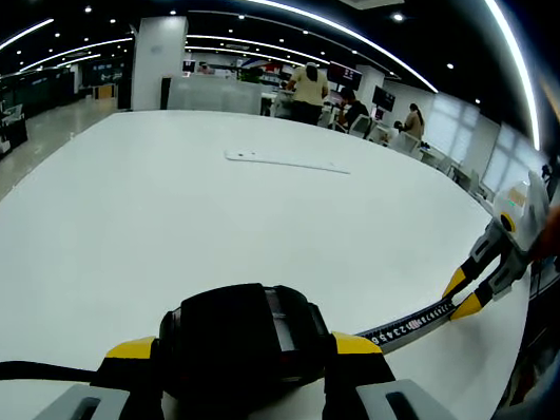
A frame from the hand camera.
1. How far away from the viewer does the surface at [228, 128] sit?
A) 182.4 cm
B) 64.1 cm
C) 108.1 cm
B
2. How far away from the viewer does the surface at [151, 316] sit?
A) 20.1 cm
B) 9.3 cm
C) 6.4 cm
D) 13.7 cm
D
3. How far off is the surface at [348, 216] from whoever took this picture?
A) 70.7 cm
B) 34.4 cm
B
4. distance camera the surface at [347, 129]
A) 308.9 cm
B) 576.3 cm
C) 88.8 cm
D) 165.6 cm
A
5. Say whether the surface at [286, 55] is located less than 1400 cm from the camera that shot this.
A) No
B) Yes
B
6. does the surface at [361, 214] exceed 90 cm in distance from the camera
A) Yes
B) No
B
